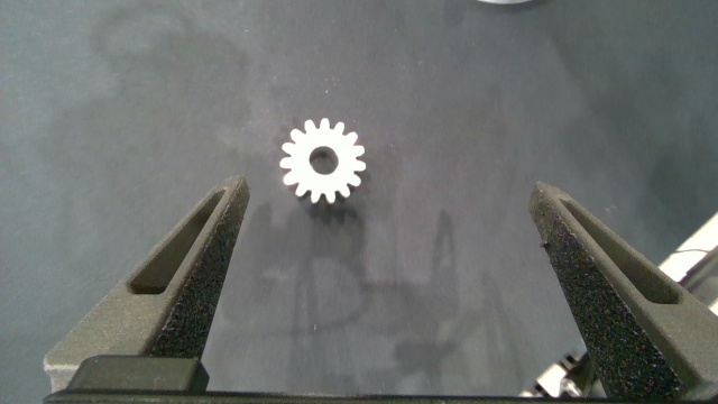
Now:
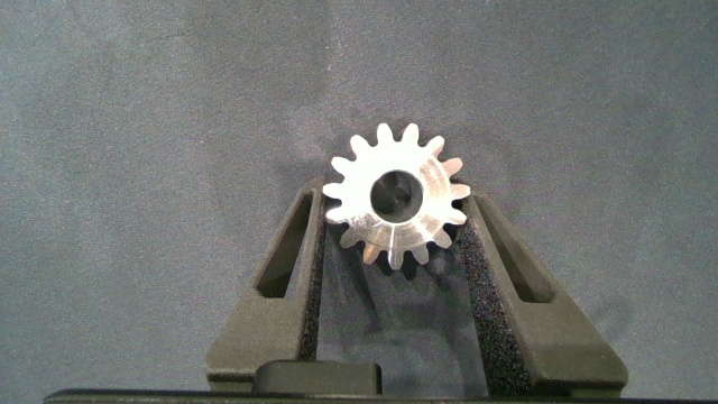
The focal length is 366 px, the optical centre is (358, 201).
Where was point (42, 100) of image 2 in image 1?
[143, 92]
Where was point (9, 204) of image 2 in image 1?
[109, 157]
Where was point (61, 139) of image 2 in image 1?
[151, 118]
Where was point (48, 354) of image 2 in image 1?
[120, 263]
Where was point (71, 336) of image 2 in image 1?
[138, 251]
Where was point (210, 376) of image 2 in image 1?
on the gripper
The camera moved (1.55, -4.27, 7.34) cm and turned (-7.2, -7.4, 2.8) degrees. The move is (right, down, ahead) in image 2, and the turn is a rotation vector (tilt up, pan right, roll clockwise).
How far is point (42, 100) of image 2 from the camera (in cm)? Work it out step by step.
Same point in image 1: (143, 92)
Lens distortion: small
Corrected for the turn = (143, 92) rotated by (7.2, 7.4, -2.8) degrees = (189, 58)
Shift in x = 189 − 42 = 147 px
Pixels from centre = 189 − 358 = -169 px
Depth = (focal length × move right − pixels from centre × move ahead) ÷ shift = (366 × 1.55 − (-169) × 7.34) ÷ 147 = (567.3 − (-1240.46)) ÷ 147 = 1807.76 ÷ 147 = 12.3 cm
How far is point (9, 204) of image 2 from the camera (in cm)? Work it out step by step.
Same point in image 1: (109, 157)
Lens distortion: small
Corrected for the turn = (109, 157) rotated by (7.2, 7.4, -2.8) degrees = (166, 125)
Shift in x = 166 − 9 = 157 px
Pixels from centre = 166 − 358 = -192 px
Depth = (focal length × move right − pixels from centre × move ahead) ÷ shift = (366 × 1.55 − (-192) × 7.34) ÷ 157 = (567.3 − (-1409.28)) ÷ 157 = 1976.58 ÷ 157 = 12.6 cm
